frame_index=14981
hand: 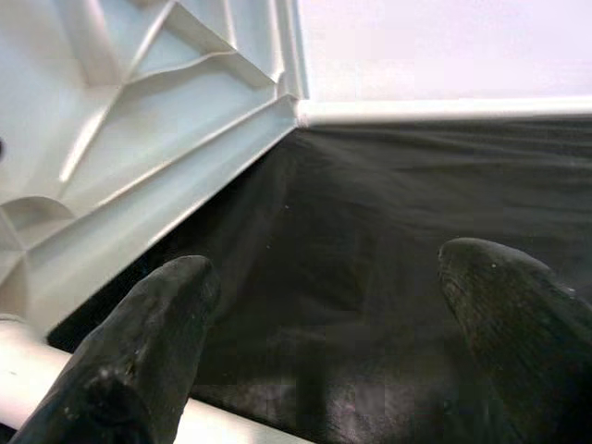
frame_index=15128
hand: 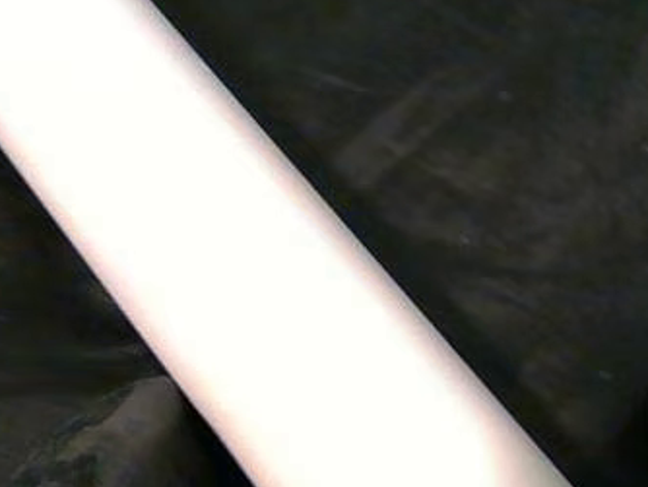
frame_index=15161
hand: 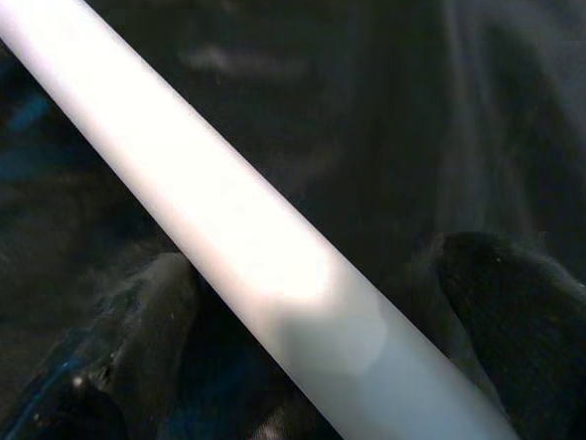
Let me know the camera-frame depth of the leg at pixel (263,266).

roughly 8.9 cm

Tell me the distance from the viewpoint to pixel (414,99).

roughly 16.0 cm

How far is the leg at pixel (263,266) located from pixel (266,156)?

roughly 5.5 cm

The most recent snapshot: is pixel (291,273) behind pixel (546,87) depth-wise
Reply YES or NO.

NO

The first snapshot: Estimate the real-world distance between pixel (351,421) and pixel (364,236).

roughly 15.2 cm

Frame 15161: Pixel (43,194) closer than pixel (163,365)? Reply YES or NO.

NO

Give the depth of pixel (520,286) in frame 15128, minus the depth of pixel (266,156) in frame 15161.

-2.6 cm

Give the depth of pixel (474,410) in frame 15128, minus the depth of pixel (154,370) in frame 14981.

2.2 cm

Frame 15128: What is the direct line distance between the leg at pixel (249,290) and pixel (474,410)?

roughly 2.9 cm

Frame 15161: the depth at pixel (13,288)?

roughly 10.6 cm

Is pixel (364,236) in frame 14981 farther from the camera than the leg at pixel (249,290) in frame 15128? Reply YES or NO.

YES

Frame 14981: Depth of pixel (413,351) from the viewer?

roughly 19.1 cm

